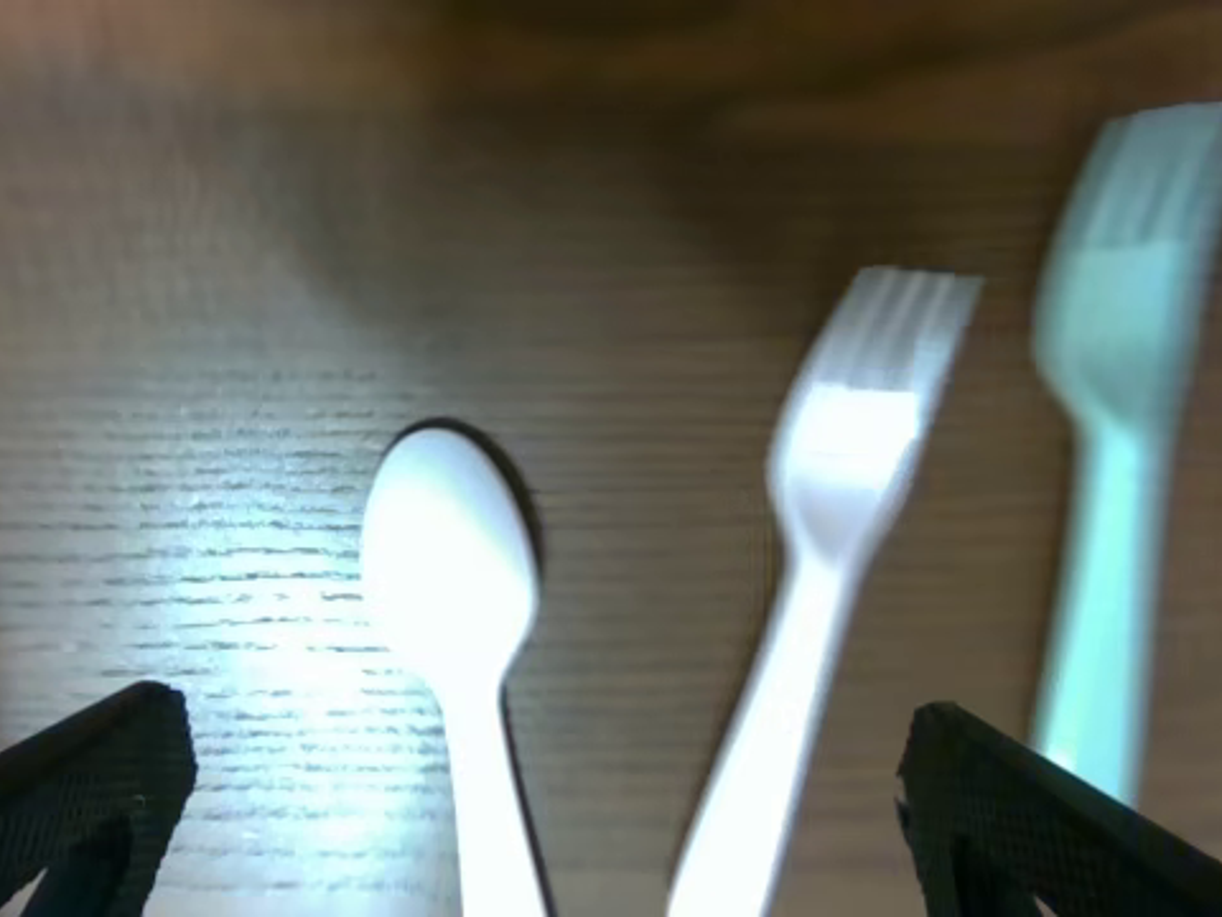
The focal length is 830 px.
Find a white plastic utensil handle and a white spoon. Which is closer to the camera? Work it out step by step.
White plastic utensil handle: at (726, 877), depth ≈ 19.2 cm
White spoon: at (449, 561), depth ≈ 16.2 cm
Comparison: 16.2 < 19.2
Closer: white spoon
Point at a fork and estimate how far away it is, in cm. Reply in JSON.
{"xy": [866, 390], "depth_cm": 15.8}
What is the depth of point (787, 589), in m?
0.171
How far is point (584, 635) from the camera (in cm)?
17.2
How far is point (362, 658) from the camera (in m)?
0.171
